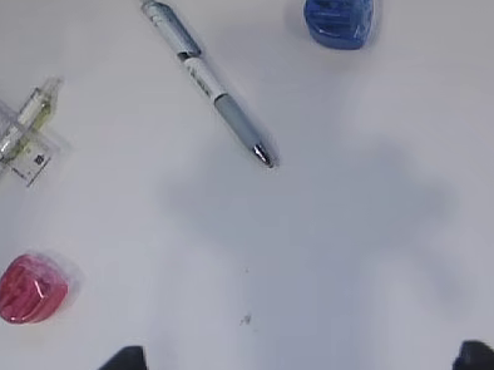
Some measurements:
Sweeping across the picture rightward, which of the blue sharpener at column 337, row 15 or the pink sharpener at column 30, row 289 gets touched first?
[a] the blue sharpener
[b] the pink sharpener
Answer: b
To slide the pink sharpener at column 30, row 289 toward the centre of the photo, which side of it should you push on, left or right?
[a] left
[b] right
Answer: a
